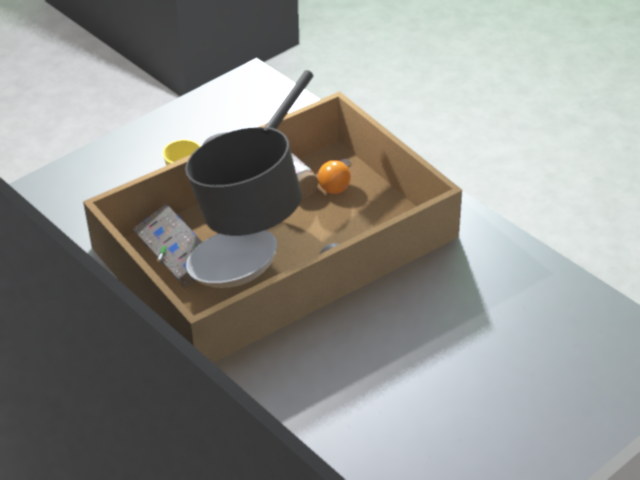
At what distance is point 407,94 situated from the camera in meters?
4.454

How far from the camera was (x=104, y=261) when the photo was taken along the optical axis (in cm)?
248.2

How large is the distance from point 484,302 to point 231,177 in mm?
555

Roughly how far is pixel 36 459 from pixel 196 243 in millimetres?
673

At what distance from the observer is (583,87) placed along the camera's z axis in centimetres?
446.6

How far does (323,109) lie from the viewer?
8.768 ft

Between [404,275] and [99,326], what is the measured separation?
2.132ft

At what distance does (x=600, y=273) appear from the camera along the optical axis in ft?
12.379

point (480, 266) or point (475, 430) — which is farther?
point (480, 266)

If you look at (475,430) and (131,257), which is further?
(131,257)

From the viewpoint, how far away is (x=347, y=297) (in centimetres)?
240.5

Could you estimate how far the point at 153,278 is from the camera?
89.73 inches

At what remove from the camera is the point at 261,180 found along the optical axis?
2.336 m

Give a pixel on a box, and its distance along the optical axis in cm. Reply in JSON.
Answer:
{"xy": [170, 237], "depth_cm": 246.5}

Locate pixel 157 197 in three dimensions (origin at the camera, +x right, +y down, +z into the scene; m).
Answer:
(-0.319, -0.084, 2.531)

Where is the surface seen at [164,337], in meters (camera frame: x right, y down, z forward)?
(-0.225, 0.141, 1.862)

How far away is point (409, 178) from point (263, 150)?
0.300m
